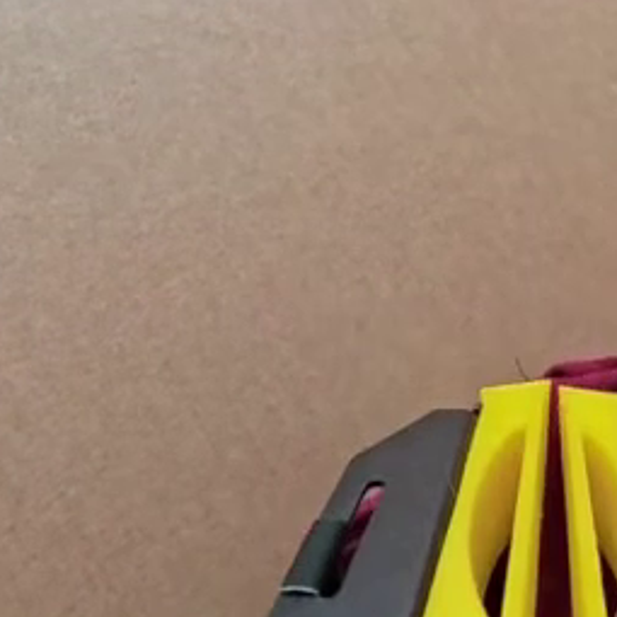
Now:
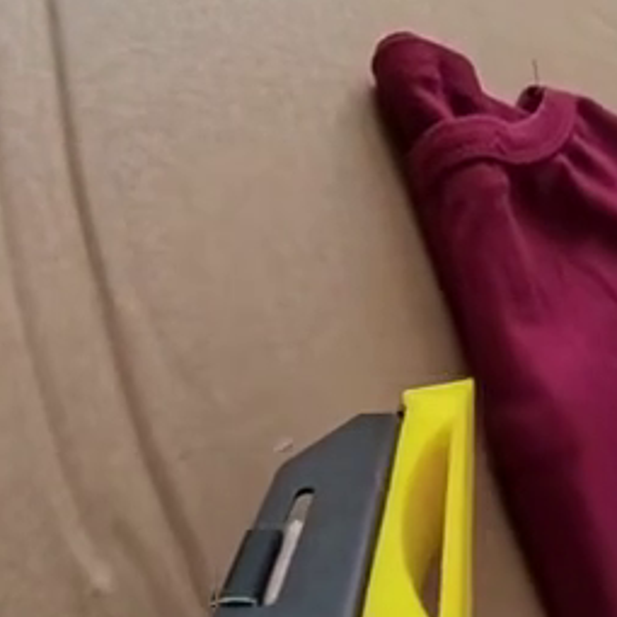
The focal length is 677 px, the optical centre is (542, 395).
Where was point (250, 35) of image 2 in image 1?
[126, 582]
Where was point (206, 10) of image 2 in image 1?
[54, 578]
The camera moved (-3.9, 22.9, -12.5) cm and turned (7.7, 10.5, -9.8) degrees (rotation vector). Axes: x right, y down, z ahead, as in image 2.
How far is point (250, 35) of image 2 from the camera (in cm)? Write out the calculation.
Same point in image 1: (126, 582)
Lens distortion: too large to triangulate
Estimated depth ≈ 28.1 cm
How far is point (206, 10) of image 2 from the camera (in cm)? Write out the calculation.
Same point in image 1: (54, 578)
Lens distortion: too large to triangulate
Estimated depth ≈ 26.5 cm
